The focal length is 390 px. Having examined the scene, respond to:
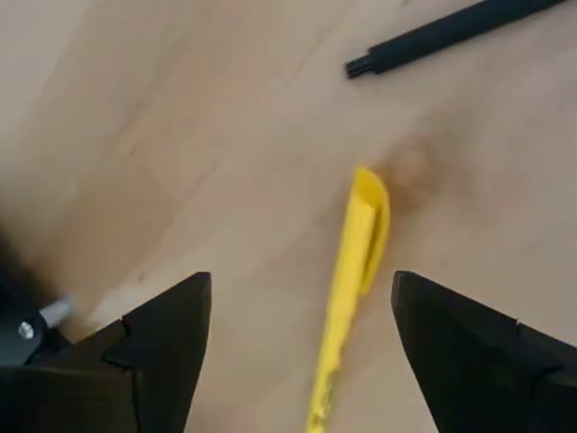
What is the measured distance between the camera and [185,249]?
178 millimetres

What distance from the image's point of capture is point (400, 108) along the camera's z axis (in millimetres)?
142

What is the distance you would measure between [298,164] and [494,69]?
0.238 ft

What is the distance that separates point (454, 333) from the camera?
3.07 inches

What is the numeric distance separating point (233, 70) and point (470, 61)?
0.08 m

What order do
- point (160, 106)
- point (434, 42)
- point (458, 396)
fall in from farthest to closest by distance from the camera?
1. point (160, 106)
2. point (434, 42)
3. point (458, 396)

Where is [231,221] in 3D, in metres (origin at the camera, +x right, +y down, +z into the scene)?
(-0.025, 0.002, 0.170)

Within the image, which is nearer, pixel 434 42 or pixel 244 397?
pixel 434 42

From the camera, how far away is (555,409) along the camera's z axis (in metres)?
0.06

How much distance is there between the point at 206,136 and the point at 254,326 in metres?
0.09

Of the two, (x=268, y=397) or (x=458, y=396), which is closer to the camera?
(x=458, y=396)

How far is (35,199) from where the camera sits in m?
0.19

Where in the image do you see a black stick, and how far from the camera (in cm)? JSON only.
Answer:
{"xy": [442, 29], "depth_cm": 13.2}

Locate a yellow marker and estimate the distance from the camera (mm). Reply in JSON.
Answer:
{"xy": [354, 277], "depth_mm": 148}

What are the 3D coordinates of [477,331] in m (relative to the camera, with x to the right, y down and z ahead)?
(0.034, 0.021, 0.073)

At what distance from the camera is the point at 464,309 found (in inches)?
3.25

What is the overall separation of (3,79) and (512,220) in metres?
0.23

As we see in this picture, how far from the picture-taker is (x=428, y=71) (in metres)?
0.14

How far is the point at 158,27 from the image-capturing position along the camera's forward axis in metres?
0.15
